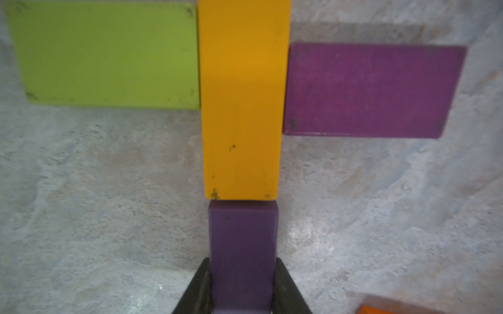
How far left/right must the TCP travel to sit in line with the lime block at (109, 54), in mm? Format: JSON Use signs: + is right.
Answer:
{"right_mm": -44}
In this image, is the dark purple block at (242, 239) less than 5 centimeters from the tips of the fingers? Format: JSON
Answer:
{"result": true}
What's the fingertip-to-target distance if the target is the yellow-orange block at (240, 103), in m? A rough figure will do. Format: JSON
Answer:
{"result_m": 0.08}
